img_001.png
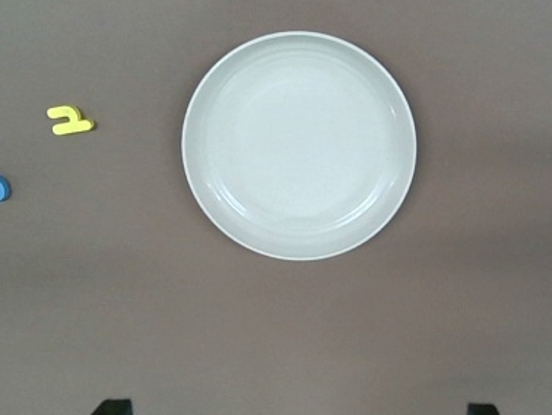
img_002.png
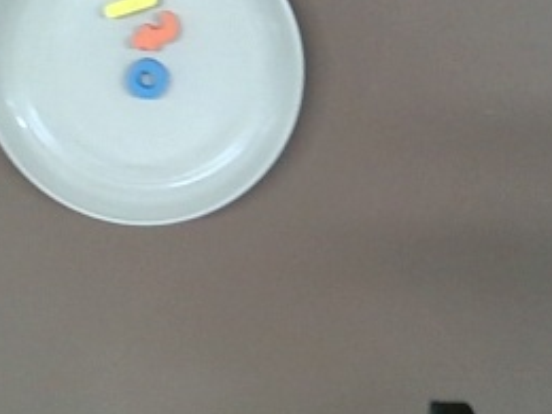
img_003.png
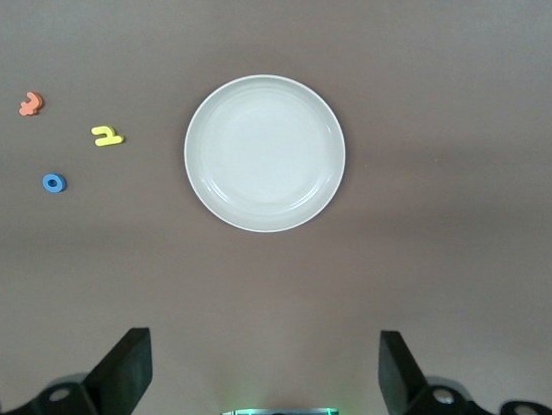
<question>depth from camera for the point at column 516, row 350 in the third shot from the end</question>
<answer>Maybe 55.3 cm.</answer>
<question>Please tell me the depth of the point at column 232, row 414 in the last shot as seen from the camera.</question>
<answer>It's roughly 66.3 cm from the lens.</answer>
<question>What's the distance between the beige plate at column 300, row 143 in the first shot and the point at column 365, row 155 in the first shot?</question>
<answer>5.9 cm</answer>
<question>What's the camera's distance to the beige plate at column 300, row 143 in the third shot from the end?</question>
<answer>49.9 cm, roughly.</answer>
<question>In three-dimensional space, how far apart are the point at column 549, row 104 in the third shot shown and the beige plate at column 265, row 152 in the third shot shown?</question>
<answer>Close to 36.9 cm.</answer>
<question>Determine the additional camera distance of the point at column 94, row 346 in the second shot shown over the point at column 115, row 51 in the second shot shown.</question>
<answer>I'd say 8.0 cm.</answer>
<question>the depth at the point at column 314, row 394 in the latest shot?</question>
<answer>Its depth is about 64.5 cm.</answer>
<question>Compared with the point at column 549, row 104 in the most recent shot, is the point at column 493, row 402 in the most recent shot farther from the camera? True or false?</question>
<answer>true</answer>
